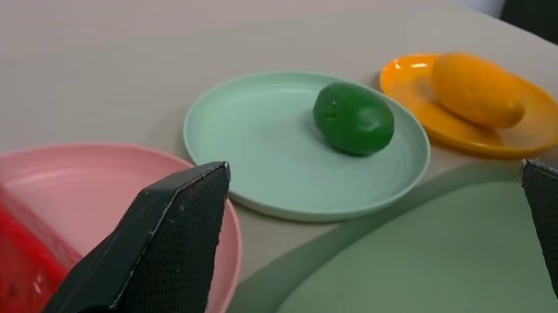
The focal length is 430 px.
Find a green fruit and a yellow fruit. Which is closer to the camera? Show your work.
Green fruit: at (353, 119), depth ≈ 33.2 cm
Yellow fruit: at (474, 87), depth ≈ 38.4 cm
Comparison: 33.2 < 38.4
Answer: green fruit
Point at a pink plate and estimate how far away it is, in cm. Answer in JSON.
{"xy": [81, 185], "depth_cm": 27.4}
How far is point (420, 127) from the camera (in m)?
0.350
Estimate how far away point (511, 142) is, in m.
0.390
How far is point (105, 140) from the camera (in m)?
0.321
